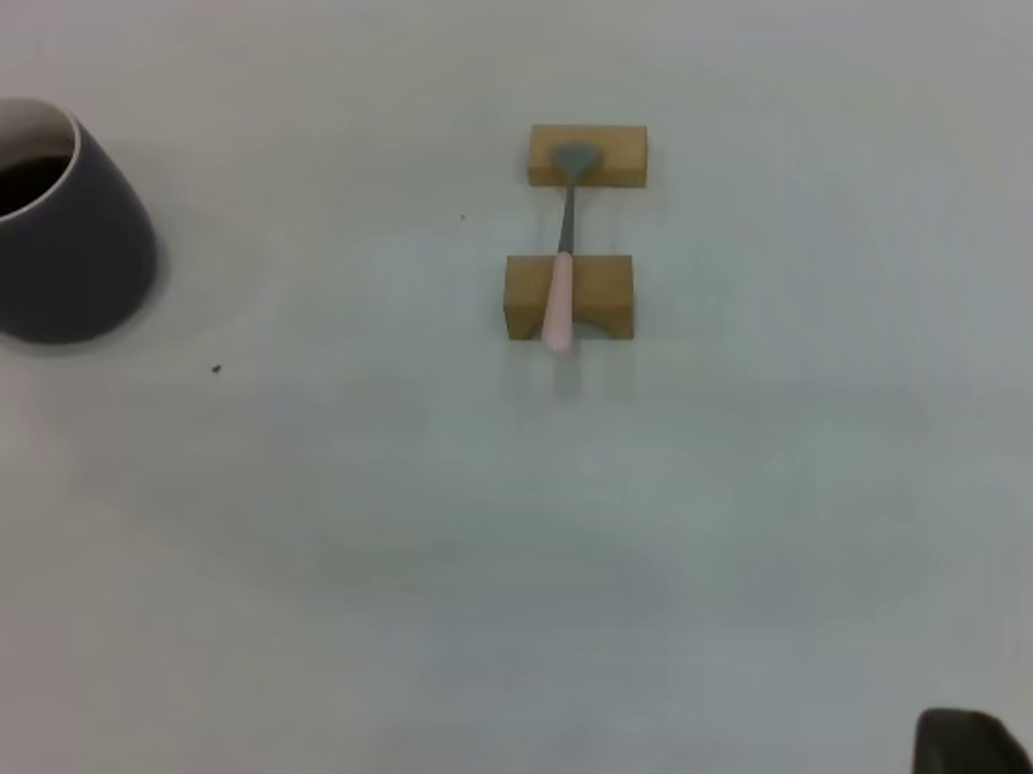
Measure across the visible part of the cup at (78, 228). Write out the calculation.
Real span ~ 10.7 cm
Edges: (78, 121), (78, 340)
Span in the image = 340 - 121 = 219 px
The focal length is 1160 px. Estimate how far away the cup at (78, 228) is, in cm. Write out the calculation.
Distance = focal length * real span / span in the image = 1160 * 10.7 / 219 = 56.7 cm
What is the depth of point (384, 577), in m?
0.51
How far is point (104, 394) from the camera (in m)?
0.56
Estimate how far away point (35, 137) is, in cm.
54.8
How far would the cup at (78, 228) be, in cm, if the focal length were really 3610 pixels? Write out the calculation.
Distance = focal length * real span / span in the image = 3610 * 10.7 / 219 = 176.4 cm
